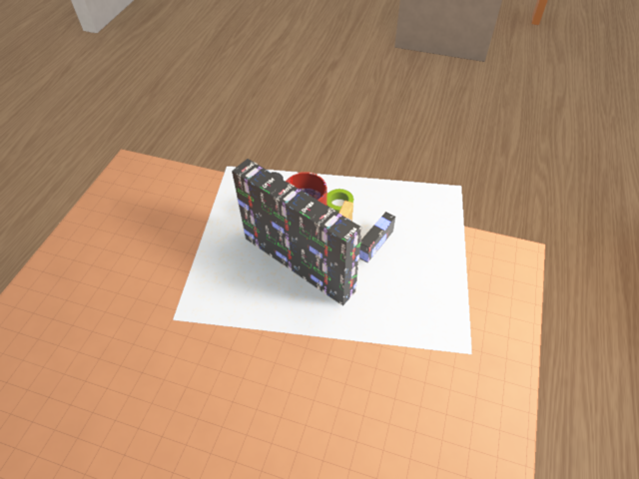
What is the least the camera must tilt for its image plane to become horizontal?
Roughly 38°.
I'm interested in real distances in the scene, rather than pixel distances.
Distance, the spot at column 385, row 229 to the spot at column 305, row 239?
Roughly 159 millimeters.
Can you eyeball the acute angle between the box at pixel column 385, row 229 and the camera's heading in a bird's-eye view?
Roughly 37°.
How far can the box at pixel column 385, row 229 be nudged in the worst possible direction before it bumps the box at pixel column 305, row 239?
Roughly 53 millimeters.
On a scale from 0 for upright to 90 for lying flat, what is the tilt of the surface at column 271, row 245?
Roughly 0°.
